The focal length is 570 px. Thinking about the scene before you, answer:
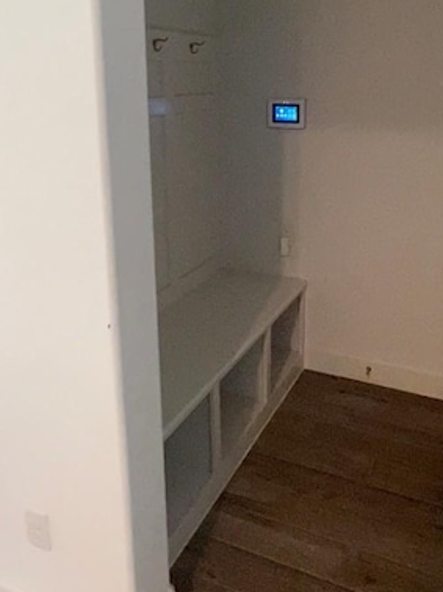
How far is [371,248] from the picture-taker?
2.66 meters

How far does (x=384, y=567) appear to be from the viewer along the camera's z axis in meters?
1.98

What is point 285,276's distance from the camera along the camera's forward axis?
292 centimetres

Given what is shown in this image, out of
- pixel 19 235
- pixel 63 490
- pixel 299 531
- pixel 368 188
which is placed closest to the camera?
pixel 19 235

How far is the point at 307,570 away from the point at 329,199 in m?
1.50

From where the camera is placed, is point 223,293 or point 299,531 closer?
point 299,531

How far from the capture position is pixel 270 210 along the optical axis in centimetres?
283

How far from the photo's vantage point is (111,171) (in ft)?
3.84

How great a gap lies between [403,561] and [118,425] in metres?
1.15

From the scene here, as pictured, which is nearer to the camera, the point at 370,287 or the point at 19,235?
the point at 19,235

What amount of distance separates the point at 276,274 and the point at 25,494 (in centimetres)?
161

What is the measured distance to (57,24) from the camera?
1070 millimetres

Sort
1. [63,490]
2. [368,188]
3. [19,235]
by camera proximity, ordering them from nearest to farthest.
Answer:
[19,235] → [63,490] → [368,188]

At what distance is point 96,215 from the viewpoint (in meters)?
1.20

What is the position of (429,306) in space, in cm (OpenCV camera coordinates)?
(97, 3, 263)

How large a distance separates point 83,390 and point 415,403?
6.00 feet

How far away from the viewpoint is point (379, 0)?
222cm

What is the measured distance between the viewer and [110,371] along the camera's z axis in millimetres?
1357

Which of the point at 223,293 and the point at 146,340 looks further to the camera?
the point at 223,293

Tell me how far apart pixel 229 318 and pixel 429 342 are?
0.96 metres

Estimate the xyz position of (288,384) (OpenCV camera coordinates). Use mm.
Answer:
(342, 405, 2914)

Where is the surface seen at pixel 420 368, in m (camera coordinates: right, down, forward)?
(0.96, 0.32, 2.77)

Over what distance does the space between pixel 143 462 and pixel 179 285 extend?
4.17 feet
